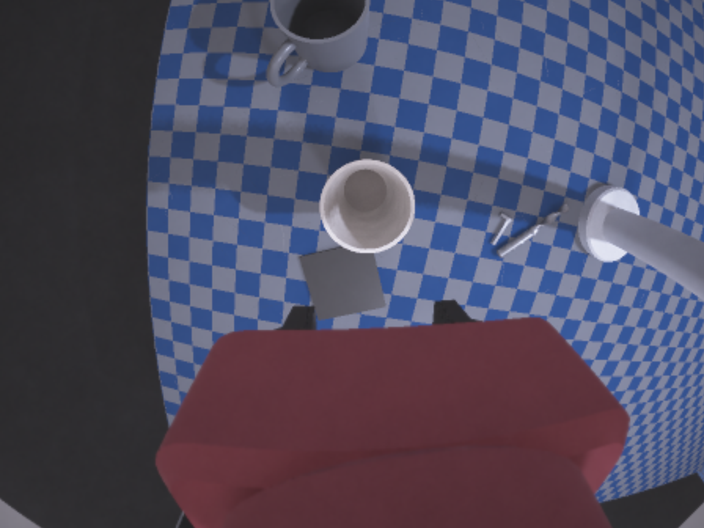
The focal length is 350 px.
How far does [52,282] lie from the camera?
1069mm

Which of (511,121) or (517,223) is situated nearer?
(511,121)

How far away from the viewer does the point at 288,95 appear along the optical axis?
12.43 inches

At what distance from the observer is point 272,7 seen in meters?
0.199

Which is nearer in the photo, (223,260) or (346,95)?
(346,95)

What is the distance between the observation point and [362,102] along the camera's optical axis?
1.042ft

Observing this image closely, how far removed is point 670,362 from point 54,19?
1.976 m

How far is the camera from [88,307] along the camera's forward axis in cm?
109.8

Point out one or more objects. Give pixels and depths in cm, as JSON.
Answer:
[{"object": "mug", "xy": [319, 13], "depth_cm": 28.3}, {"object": "hex key", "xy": [502, 228], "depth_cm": 35.0}, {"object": "cup", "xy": [366, 206], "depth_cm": 34.8}, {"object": "tile", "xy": [343, 282], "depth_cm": 37.6}]

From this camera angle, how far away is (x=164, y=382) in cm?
43.8

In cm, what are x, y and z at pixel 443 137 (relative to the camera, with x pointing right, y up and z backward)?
(9.2, 12.5, -32.7)

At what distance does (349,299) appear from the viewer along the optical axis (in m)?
0.383

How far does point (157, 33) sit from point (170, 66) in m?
0.783

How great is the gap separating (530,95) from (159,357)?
557 mm

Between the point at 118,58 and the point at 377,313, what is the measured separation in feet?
3.660

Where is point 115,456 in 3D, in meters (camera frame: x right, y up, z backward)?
(-1.278, -1.051, -1.411)

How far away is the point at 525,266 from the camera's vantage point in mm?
369

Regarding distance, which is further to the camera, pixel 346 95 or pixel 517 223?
pixel 517 223
